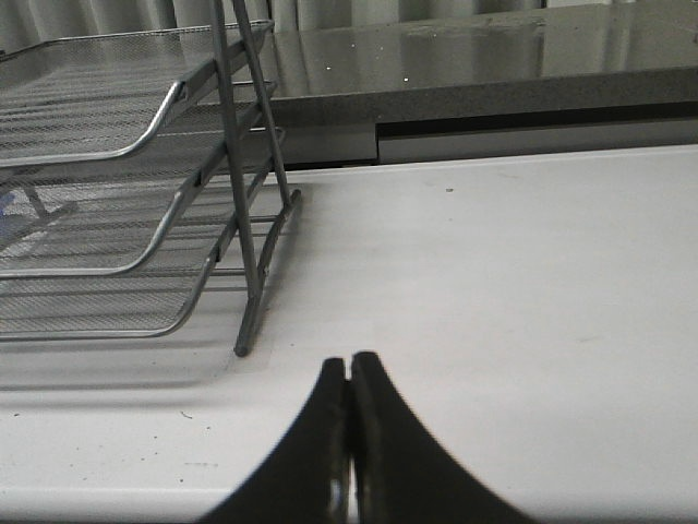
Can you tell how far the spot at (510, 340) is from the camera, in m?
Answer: around 0.381 m
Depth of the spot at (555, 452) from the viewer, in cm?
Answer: around 29.9 cm
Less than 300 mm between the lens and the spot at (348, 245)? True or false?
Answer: false
